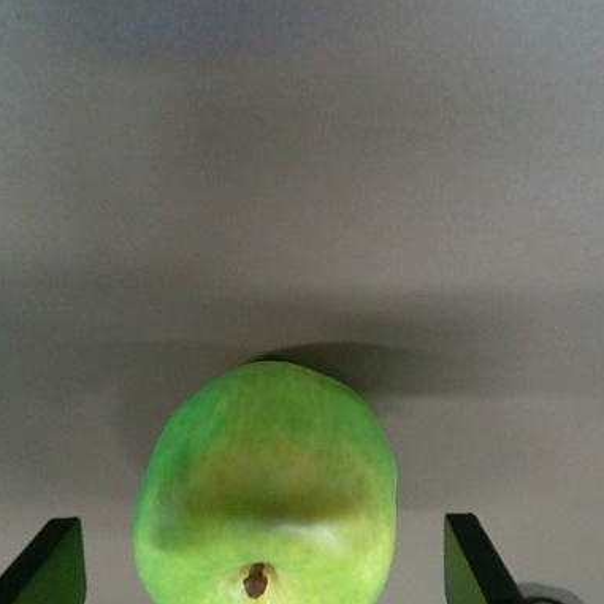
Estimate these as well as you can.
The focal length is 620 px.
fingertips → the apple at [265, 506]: 1.5 cm
